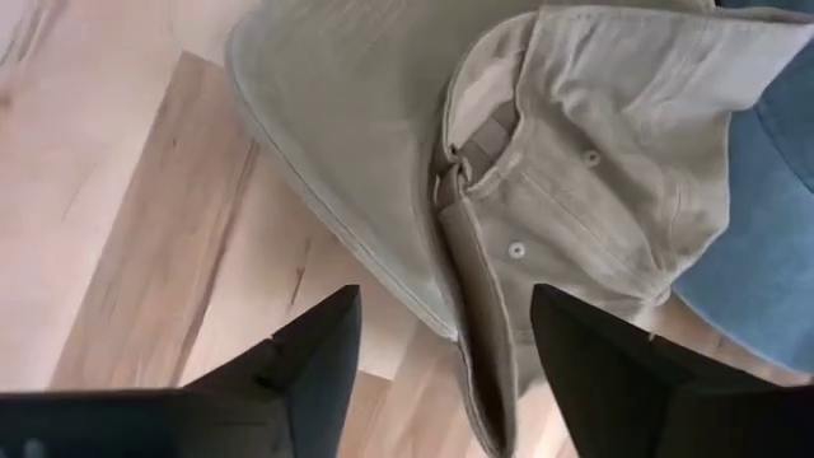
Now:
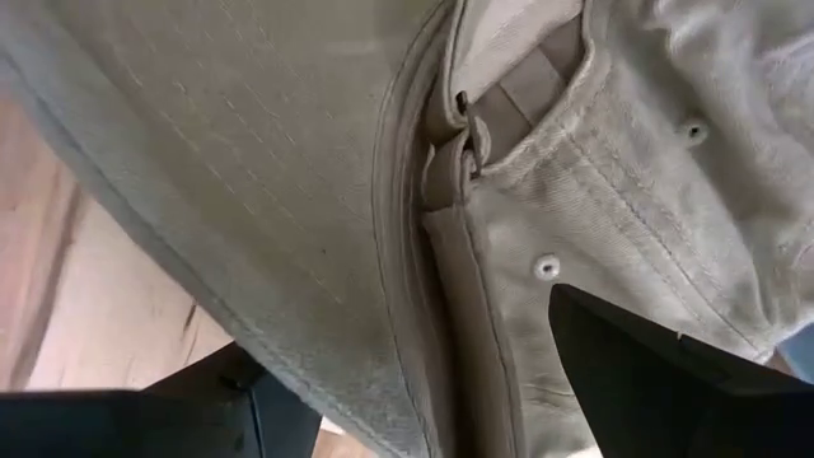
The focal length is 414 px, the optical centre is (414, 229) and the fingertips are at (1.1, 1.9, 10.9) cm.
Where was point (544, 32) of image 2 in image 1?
[493, 109]
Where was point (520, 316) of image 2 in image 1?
[505, 279]
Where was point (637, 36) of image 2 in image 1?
[547, 106]
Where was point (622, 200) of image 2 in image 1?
[553, 199]
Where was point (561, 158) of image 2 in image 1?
[513, 177]
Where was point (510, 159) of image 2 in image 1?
[484, 181]
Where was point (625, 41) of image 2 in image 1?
[540, 110]
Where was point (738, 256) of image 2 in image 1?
[633, 229]
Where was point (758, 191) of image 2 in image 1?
[632, 187]
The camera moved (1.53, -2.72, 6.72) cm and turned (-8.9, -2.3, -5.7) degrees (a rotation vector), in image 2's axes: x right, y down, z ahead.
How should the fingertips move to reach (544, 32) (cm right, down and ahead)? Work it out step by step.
Match in image 1: (493, 109)
Lens distortion: small, but the parallax is too slight for a reliable depth
Depth: about 10.7 cm
Right of the camera = (x - centre x) * depth / focal length = (544 - 414) * 10.7 / 414 = 3.4 cm
Down from the camera = (y - centre y) * depth / focal length = (32 - 229) * 10.7 / 414 = -5.1 cm
From the fingertips = (right, down, depth) - fingertips = (3.4, -5.1, 10.7) - (1.1, 1.9, 10.9) = (2.3, -7.0, -0.2) cm
Between the fingers? no
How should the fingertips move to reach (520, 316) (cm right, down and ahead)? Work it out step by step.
Match in image 1: (505, 279)
Lens distortion: small
Without the rotation = (505, 279) rotated by (8.9, 2.3, 5.7) degrees = (520, 224)
Parallax in y = 224 - 316 = -92 px
Pixels from centre = 224 - 229 = -5 px
Depth = (focal length * move down - pixels from centre * move ahead) / parallax = (414 * (-2.72) - (-5) * 6.72) / (-92) = (-1126.08 - (-33.6)) / (-92) = -1092.48 / (-92) = 11.9 cm
Right of the camera = (x - centre x) * depth / focal length = (520 - 414) * 11.9 / 414 = 3.0 cm
Down from the camera = (y - centre y) * depth / focal length = (316 - 229) * 11.9 / 414 = 2.5 cm
From the fingertips = (right, down, depth) - fingertips = (3.0, 2.5, 11.9) - (1.1, 1.9, 10.9) = (1.9, 0.6, 1.0) cm
Between the fingers? maybe
